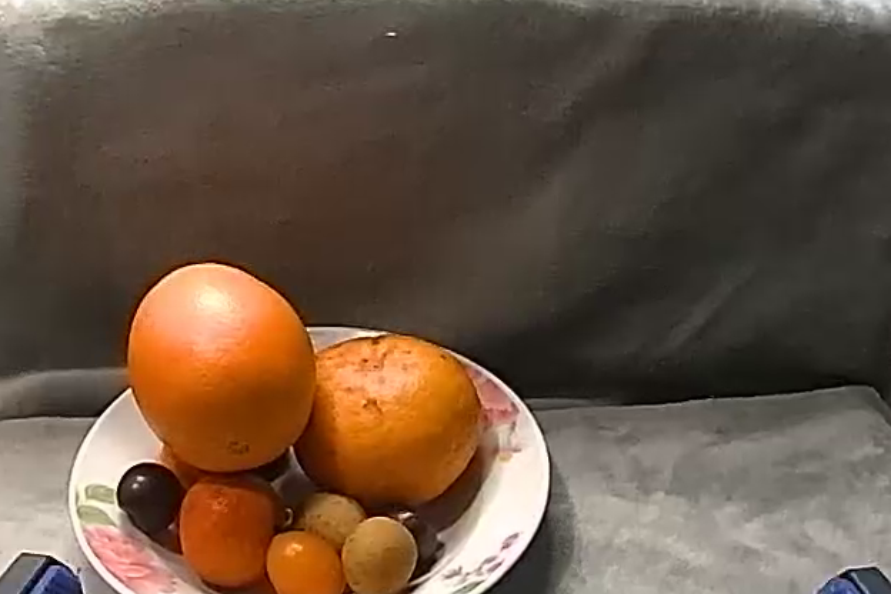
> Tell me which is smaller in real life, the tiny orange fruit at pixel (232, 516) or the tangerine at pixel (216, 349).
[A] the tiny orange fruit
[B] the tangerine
[A]
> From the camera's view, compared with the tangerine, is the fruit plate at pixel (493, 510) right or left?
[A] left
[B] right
[B]
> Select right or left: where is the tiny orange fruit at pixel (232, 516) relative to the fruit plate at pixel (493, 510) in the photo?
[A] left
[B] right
[A]
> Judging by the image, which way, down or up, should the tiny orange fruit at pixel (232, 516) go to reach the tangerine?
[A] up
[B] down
[A]
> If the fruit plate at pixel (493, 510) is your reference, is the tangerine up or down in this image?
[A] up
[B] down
[A]
